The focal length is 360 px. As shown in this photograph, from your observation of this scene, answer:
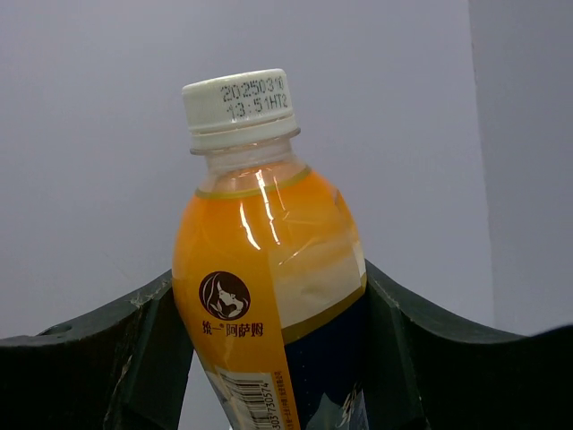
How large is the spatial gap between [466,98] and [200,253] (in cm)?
56.8

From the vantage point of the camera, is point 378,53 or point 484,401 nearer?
point 484,401

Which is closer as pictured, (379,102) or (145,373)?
(145,373)

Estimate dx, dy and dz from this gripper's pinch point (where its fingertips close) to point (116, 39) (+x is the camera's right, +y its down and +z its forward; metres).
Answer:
(-0.165, -0.195, 0.198)

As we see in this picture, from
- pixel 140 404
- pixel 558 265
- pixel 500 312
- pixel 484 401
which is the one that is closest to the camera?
pixel 484 401

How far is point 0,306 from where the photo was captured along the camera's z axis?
37.9 cm

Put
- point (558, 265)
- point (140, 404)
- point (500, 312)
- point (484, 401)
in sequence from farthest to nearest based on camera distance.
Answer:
point (500, 312), point (558, 265), point (140, 404), point (484, 401)

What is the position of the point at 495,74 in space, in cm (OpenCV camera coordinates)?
(30.7, -21.1, 51.8)

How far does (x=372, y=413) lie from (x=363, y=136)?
430 millimetres

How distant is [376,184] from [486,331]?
0.462m

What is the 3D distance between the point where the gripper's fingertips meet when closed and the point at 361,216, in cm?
38.8

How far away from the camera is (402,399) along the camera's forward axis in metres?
0.079

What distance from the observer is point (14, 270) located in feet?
1.237

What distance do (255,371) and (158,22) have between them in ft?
1.209

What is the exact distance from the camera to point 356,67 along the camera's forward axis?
0.462 m

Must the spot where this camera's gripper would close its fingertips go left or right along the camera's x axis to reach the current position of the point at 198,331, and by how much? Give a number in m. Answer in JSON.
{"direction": "left", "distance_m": 0.020}

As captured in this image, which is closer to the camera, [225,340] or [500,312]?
[225,340]

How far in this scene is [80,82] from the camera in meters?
0.351

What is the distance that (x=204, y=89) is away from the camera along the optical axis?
0.095 metres

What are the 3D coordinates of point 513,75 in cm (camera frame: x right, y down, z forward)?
(31.7, -20.0, 49.2)

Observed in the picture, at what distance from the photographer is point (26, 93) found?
34.1cm

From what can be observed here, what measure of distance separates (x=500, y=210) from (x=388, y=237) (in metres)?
0.208

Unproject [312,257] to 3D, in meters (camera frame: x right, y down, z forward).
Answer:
(0.006, 0.011, 0.094)

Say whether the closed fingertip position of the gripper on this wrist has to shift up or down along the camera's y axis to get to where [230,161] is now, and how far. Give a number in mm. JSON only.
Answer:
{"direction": "up", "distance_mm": 35}

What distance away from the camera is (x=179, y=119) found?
1.296 ft

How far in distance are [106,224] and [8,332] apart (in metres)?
0.158

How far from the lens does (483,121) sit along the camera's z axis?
564 mm
